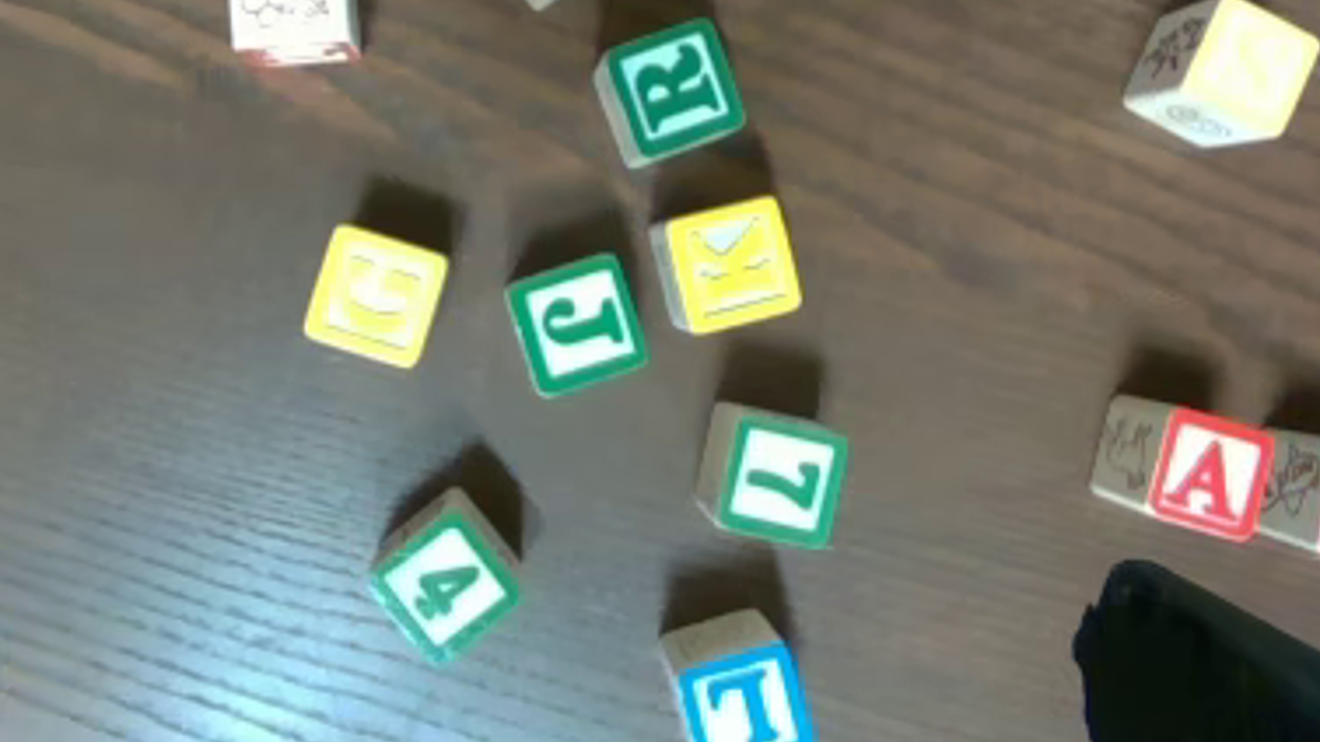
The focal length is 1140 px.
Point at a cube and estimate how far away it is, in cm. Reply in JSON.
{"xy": [733, 670], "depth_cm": 28.9}
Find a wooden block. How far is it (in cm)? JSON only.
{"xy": [442, 572], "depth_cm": 28.7}
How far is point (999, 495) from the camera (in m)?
0.323
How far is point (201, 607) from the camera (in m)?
0.314
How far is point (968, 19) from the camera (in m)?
0.327
